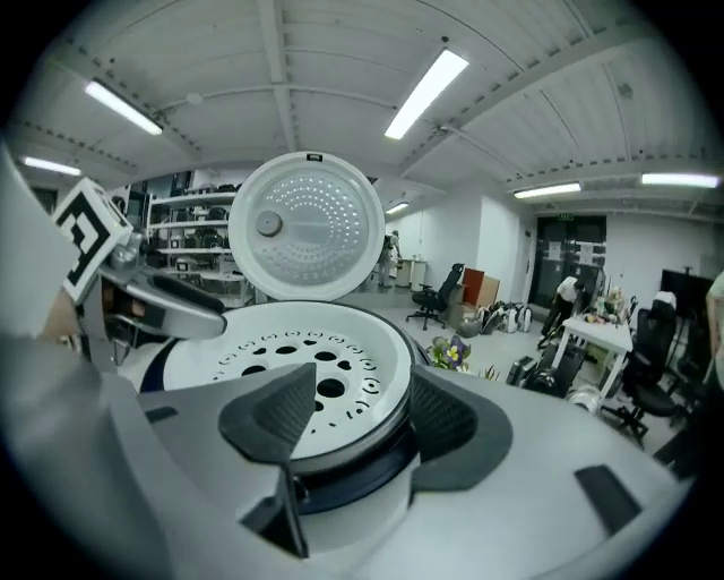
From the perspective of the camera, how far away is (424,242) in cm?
410.1

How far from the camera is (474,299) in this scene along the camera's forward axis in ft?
8.706

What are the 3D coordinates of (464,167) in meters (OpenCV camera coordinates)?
(1.855, -2.077, 2.451)

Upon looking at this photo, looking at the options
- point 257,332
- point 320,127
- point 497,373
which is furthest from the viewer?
point 320,127

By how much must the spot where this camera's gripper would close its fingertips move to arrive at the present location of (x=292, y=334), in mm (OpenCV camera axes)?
(-91, 21, 120)

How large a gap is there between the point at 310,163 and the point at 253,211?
0.417 ft

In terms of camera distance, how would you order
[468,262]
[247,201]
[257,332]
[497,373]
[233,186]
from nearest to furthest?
[257,332], [247,201], [497,373], [233,186], [468,262]

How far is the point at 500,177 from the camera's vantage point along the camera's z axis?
240.3 centimetres

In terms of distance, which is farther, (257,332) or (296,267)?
(296,267)

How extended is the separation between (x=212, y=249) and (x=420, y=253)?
4.366 m

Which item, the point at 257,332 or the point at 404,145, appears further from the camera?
the point at 404,145

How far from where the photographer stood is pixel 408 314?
10.144 feet

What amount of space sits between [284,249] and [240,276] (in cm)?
220.2

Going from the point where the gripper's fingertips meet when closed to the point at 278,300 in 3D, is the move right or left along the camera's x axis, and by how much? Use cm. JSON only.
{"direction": "left", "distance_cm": 12.4}

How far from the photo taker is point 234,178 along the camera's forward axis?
4297mm

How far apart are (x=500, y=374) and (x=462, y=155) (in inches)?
123.24

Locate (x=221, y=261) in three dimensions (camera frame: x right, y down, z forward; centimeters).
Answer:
(-218.4, -33.3, 221.4)

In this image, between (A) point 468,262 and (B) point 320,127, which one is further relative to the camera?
(A) point 468,262

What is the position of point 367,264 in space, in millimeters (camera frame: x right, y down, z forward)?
(10, -32, 299)

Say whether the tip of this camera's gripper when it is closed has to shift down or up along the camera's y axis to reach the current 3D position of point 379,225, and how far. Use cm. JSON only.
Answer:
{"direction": "up", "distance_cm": 15.3}

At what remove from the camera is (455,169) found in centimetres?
260.2

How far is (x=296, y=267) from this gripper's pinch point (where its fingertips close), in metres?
0.214

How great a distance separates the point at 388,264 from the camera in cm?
453.2

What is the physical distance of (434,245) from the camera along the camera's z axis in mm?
3747

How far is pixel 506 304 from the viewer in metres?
2.922

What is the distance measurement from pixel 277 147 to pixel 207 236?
1.909m

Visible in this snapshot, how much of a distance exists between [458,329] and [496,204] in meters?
2.467
